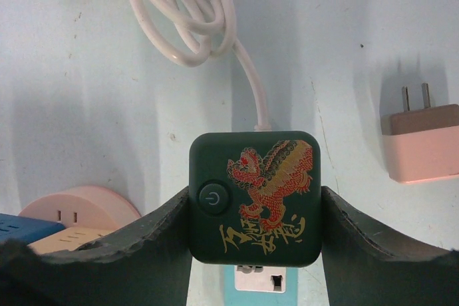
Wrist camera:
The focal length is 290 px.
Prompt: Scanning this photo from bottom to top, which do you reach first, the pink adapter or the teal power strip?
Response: The teal power strip.

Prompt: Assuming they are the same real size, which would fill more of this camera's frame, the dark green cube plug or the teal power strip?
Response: The dark green cube plug.

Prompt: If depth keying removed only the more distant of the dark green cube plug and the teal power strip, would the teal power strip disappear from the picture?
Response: Yes.

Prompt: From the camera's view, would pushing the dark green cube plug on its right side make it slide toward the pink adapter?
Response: No.

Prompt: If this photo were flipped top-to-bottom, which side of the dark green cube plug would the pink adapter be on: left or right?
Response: Right.

